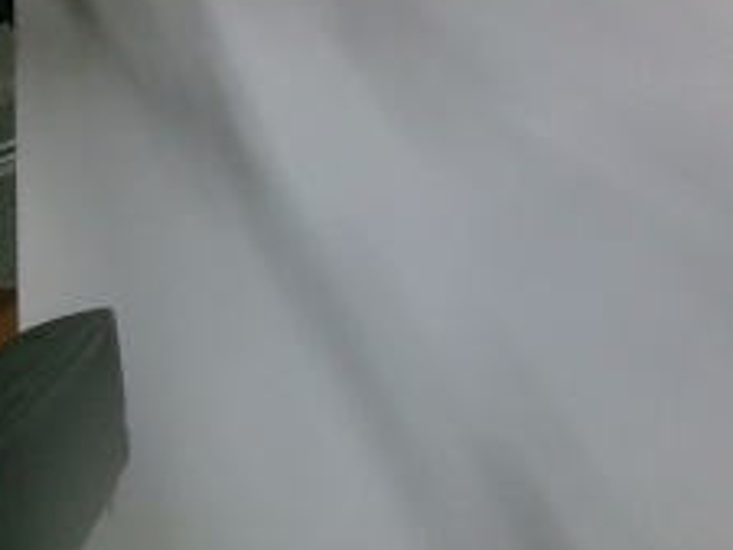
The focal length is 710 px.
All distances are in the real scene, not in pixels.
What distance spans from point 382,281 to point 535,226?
0.05 m

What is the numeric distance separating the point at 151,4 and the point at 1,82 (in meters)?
1.36

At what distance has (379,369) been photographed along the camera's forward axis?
20.4 centimetres

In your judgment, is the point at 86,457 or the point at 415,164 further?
the point at 415,164

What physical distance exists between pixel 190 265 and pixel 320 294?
4.9cm

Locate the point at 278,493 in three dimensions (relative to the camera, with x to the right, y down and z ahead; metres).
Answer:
(-0.023, 0.058, 0.187)

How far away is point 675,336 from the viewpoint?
0.635 feet

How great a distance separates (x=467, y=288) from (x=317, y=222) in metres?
0.06

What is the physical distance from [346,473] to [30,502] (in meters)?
0.12

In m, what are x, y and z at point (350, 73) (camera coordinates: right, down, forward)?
(-0.006, -0.080, 0.282)

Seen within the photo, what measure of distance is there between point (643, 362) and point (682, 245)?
4.2cm

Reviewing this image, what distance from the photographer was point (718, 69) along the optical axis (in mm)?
249

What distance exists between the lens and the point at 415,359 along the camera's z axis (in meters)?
0.20

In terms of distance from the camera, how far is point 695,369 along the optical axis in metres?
0.19

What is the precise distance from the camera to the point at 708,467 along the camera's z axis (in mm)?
172

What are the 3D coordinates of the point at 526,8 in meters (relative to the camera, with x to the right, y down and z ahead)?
(0.065, -0.108, 0.288)

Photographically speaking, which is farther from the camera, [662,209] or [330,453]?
[662,209]

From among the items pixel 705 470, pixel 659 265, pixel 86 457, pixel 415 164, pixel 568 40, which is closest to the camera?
pixel 86 457

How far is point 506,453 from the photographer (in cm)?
18.3

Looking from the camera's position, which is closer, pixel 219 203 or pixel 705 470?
pixel 705 470

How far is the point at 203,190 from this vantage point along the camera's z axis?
0.26 metres

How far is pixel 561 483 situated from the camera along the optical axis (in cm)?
17.6

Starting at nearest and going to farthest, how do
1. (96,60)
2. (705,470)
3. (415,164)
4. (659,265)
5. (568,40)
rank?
(705,470), (659,265), (415,164), (568,40), (96,60)
